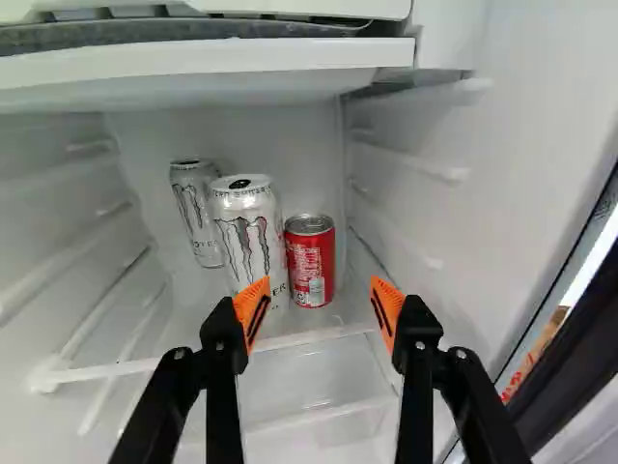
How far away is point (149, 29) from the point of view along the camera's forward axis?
12.1 cm

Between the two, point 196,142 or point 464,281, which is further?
point 196,142

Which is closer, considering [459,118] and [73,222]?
[459,118]

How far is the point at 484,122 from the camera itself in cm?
15.5

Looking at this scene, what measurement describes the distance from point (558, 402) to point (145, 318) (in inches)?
20.01

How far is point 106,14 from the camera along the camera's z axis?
11.2 cm

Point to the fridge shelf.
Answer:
(319, 336)

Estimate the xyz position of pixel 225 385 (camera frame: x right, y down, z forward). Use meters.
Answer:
(-0.041, 0.063, 0.101)

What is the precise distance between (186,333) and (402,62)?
0.53 m

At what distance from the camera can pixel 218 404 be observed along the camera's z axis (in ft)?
0.31

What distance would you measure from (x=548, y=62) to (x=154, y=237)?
0.53 meters

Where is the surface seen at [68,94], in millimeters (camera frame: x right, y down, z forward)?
(-163, -96, 143)

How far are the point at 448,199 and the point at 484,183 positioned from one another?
0.04m

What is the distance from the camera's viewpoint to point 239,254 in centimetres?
21.0

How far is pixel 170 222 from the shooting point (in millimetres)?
420

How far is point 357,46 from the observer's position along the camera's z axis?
14.0 centimetres

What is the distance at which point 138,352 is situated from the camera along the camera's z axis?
0.36 meters

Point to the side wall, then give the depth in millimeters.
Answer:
(424,193), 227 millimeters

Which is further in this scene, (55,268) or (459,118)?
(55,268)
